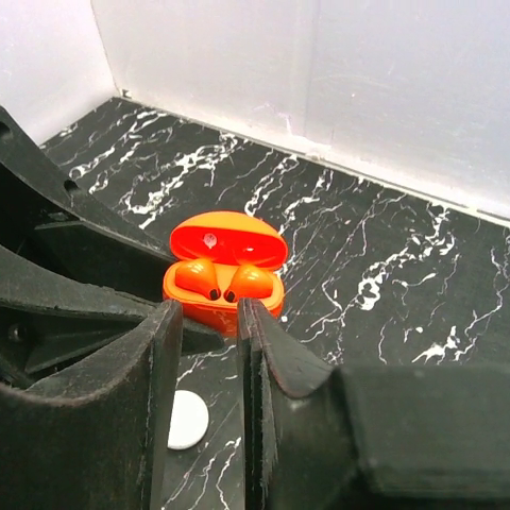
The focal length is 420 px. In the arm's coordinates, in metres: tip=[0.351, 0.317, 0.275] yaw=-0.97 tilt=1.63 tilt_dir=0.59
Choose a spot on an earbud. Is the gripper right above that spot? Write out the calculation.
Earbud: at (196, 275)
Spot straight below the gripper: (217, 348)
Gap right in the picture ≈ -0.005 m
Gap up in the picture ≈ 0.017 m
Picture right, in the arm's axes = (cos(yaw), sin(yaw)) = (cos(-0.97), sin(-0.97)) = (0.565, -0.825)
Picture up, in the arm's axes = (-sin(yaw), cos(yaw)) = (0.825, 0.565)
Move = gap right * picture right + gap up * picture up = -0.005 * (0.565, -0.825) + 0.017 * (0.825, 0.565) = (0.011, 0.014) m
Goal = tip + move = (0.351, 0.317) + (0.011, 0.014) = (0.362, 0.331) m
Length of the move = sqrt(0.011^2 + 0.014^2) = 0.018 m
Lined up (within 0.02 m)? 0.018 < 0.02, so yes
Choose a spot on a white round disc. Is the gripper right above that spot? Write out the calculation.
White round disc: at (189, 424)
Spot straight below the gripper: (217, 348)
Gap right in the picture ≈ -0.045 m
Gap up in the picture ≈ 0.053 m (as if seen from straight overhead; perspective puts the point's pixel below the landing spot)
Picture right, in the arm's axes = (cos(yaw), sin(yaw)) = (cos(-0.97), sin(-0.97)) = (0.565, -0.825)
Picture up, in the arm's axes = (-sin(yaw), cos(yaw)) = (0.825, 0.565)
Move = gap right * picture right + gap up * picture up = -0.045 * (0.565, -0.825) + 0.053 * (0.825, 0.565) = (0.018, 0.067) m
Goal = tip + move = (0.351, 0.317) + (0.018, 0.067) = (0.369, 0.384) m
Length of the move = sqrt(0.018^2 + 0.067^2) = 0.069 m
Lined up (within 0.02 m)? 0.069 >= 0.02, so no
